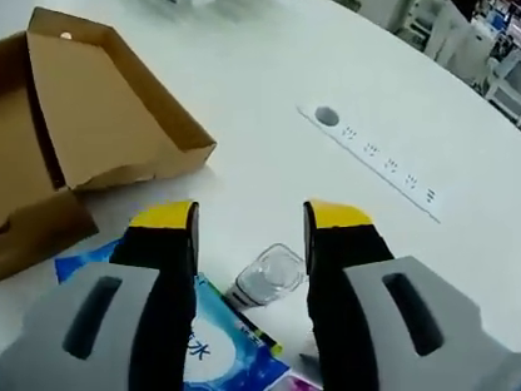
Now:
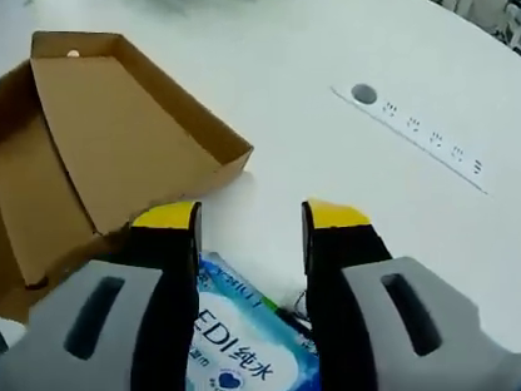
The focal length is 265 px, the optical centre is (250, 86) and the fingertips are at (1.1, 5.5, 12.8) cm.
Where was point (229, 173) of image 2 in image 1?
[191, 163]
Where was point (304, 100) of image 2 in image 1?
[271, 114]
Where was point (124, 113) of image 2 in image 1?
[105, 96]
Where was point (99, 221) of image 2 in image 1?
[69, 177]
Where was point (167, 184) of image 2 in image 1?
[134, 160]
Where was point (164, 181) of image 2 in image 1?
[129, 154]
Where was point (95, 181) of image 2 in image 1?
[72, 143]
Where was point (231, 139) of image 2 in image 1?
[198, 132]
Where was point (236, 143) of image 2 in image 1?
[202, 136]
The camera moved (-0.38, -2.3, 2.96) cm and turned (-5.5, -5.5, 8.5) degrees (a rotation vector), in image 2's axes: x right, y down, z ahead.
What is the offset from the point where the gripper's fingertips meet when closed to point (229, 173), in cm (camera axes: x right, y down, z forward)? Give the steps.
In image 1: (191, 163)
Lens distortion: small
Without the rotation = (191, 163) rotated by (5.5, 5.5, -8.5) degrees = (228, 141)
Disparity in y = 141 - 173 = -32 px
Pixels from centre = 141 - 86 = 55 px
Depth = (focal length × move down - pixels from centre × move ahead) / disparity = (265 × (-2.3) - 55 × 2.96) / (-32) = (-609.5 - 162.8) / (-32) = -772.3 / (-32) = 24.1 cm
Right of the camera ≈ -2.0 cm
Down from the camera ≈ 8.2 cm
Offset = (right, down, depth) - fingertips = (-2.0, 8.2, 24.1) - (1.1, 5.5, 12.8) = (-3.1, 2.7, 11.3) cm
If I closed now, would that point be between the fingertips? no
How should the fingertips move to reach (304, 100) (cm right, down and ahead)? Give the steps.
In image 1: (271, 114)
Lens distortion: small
Without the rotation = (271, 114) rotated by (5.5, 5.5, -8.5) degrees = (299, 83)
Disparity in y = 83 - 100 = -17 px
Pixels from centre = 83 - 86 = -3 px
Depth = (focal length × move down - pixels from centre × move ahead) / disparity = (265 × (-2.3) - (-3) × 2.96) / (-17) = (-609.5 - (-8.88)) / (-17) = -600.62 / (-17) = 35.3 cm
Right of the camera ≈ 7.4 cm
Down from the camera ≈ 1.9 cm
Offset = (right, down, depth) - fingertips = (7.4, 1.9, 35.3) - (1.1, 5.5, 12.8) = (6.3, -3.6, 22.5) cm
If I closed now, would that point be between the fingertips? no
